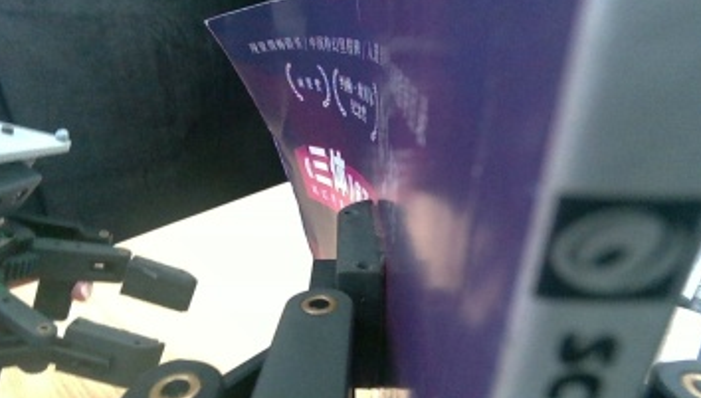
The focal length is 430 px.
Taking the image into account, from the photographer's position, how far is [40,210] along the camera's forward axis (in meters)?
1.059

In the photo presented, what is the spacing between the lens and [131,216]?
1.210 meters

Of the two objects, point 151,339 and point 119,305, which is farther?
point 119,305

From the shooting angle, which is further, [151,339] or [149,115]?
[149,115]

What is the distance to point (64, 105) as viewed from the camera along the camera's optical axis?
1.020m

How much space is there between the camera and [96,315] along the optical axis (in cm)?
38.8

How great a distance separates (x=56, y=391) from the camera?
0.315m

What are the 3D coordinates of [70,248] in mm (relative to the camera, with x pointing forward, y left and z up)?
(234, 152, -27)

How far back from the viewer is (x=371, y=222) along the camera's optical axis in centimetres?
10.9

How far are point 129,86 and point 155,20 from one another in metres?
0.176

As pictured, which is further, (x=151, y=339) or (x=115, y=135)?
(x=115, y=135)

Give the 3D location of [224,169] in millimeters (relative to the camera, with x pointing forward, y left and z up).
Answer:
(1377, 399, 94)

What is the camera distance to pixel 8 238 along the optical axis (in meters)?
0.213

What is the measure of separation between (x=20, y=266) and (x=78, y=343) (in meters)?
0.070

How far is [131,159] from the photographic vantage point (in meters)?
1.157

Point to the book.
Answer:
[490,171]

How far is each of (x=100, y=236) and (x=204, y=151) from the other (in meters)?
1.094

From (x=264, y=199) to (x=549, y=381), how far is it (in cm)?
58.4
